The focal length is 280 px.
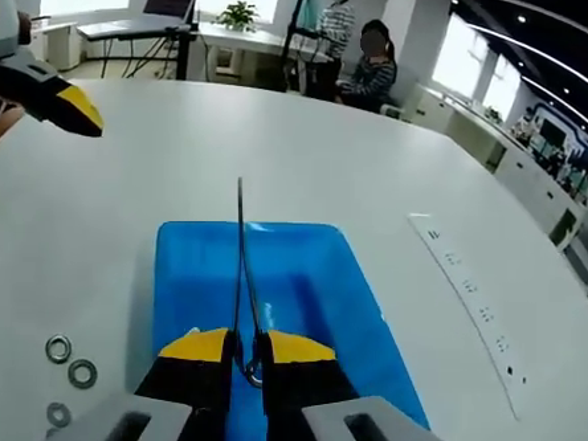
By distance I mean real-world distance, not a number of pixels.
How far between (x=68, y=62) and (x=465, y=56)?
6.435m

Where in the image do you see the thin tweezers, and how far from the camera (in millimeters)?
(241, 268), 187 millimeters

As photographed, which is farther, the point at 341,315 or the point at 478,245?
the point at 478,245

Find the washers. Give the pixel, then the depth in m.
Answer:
(77, 374), 0.107 m

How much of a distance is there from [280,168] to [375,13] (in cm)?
468.1

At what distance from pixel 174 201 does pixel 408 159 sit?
1.485 feet

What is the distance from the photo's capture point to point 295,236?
0.623ft

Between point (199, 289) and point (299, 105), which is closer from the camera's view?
point (199, 289)

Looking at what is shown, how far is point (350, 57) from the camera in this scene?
2.408 meters

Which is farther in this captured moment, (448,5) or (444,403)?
(448,5)

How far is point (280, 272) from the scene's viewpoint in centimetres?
20.6

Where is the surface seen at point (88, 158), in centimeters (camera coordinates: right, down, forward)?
(-23.1, -7.0, 24.9)

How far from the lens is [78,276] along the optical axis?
0.501ft

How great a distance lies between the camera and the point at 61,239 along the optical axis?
0.166 metres

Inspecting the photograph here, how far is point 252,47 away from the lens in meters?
1.747

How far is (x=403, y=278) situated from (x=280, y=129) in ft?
1.001

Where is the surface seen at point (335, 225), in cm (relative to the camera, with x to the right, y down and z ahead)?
(4.3, 0.6, 28.8)

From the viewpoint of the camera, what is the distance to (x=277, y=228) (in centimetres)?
18.2

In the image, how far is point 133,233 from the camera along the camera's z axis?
199 mm
